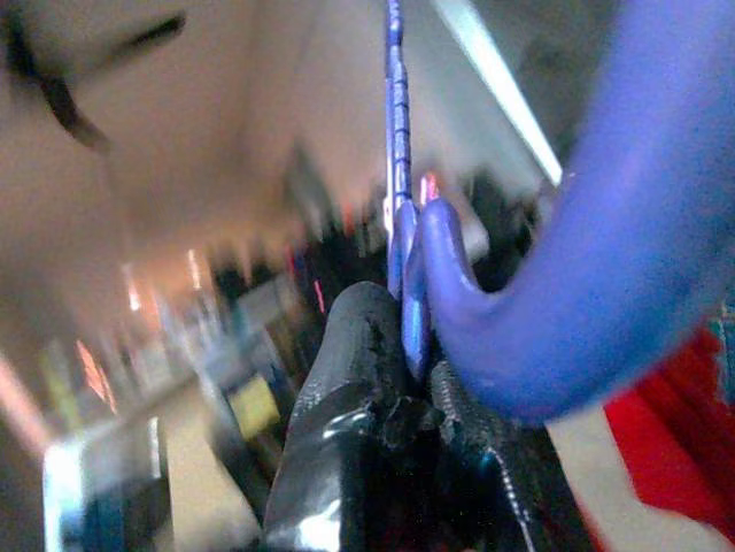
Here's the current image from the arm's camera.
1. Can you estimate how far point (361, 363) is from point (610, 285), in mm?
About 35 mm, straight-line.
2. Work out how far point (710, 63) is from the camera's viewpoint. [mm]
Close to 60 mm.
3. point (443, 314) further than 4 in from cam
No
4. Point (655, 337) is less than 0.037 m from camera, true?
No
